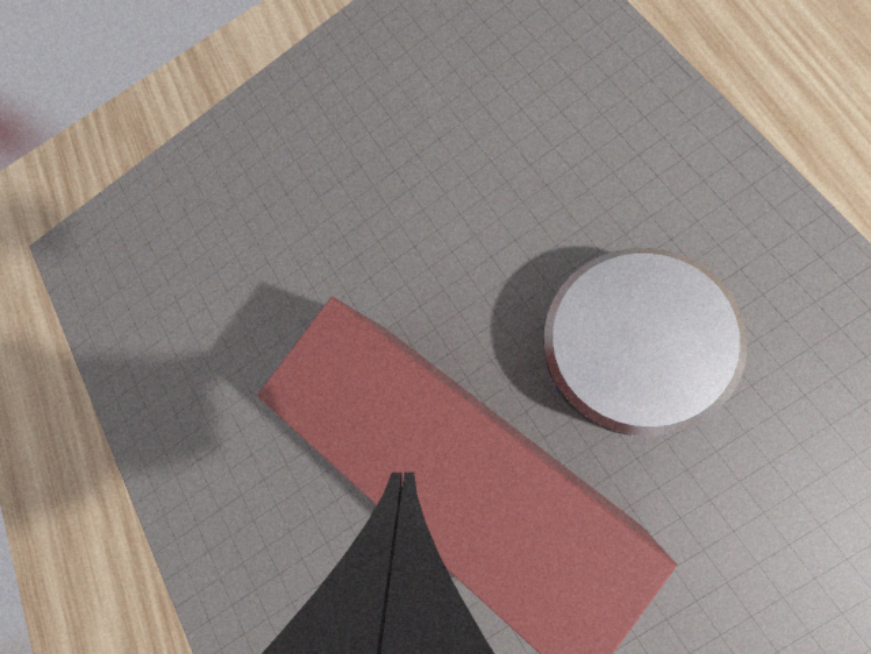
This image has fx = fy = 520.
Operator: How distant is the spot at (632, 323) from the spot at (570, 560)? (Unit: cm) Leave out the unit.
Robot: 10.4
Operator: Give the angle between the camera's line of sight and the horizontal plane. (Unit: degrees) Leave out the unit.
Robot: 73
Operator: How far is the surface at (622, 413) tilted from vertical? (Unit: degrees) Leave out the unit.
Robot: 90
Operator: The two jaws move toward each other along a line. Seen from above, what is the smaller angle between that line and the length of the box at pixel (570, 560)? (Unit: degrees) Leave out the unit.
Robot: 38
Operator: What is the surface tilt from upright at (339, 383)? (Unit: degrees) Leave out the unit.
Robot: 90
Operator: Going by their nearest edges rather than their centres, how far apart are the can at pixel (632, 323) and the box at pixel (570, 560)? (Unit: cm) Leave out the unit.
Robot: 2.4
